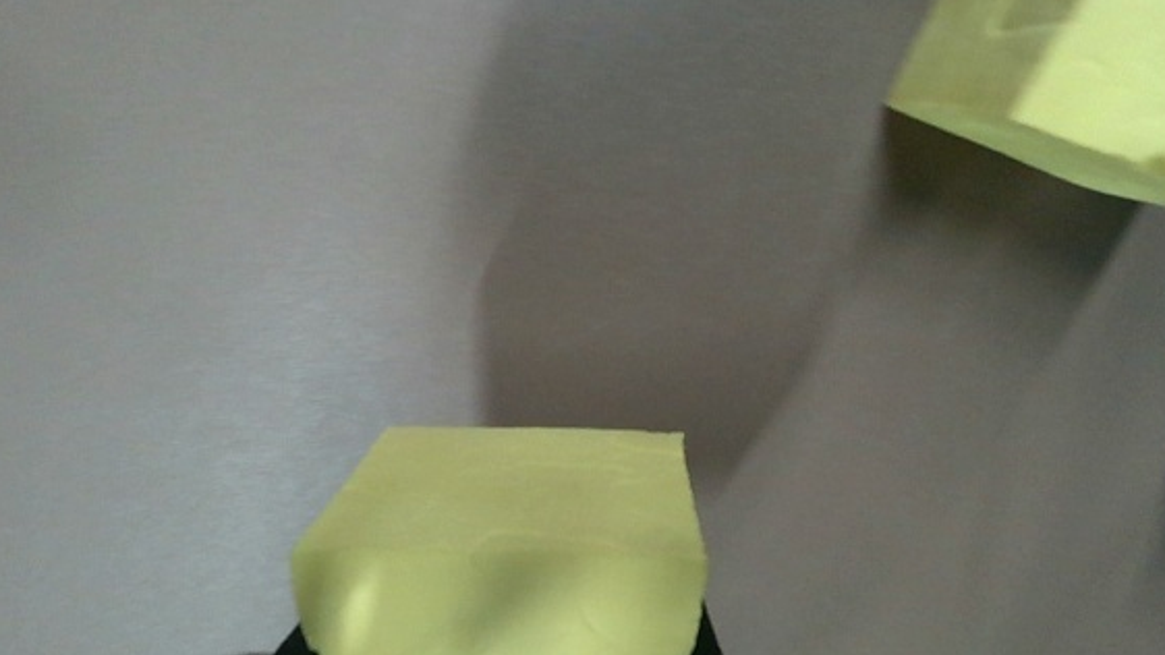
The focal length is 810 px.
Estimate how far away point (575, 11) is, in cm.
18.4
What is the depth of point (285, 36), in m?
0.186
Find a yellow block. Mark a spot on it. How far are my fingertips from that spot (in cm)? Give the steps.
Where the fingertips would meet: pixel (513, 640), depth: about 16.4 cm
Yellow block: pixel (500, 581), depth: about 11.9 cm
Forward = object depth - fingertip depth = 11.9 - 16.4 = -4.5 cm
Right of the fingertips: about 0.1 cm
Down from the fingertips: about -2.6 cm
Straight-line distance = sqrt(forward^2 + right^2 + down^2) = sqrt((-4.5)^2 + 0.1^2 + (-2.6)^2) = 5.2 cm
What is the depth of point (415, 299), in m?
0.206
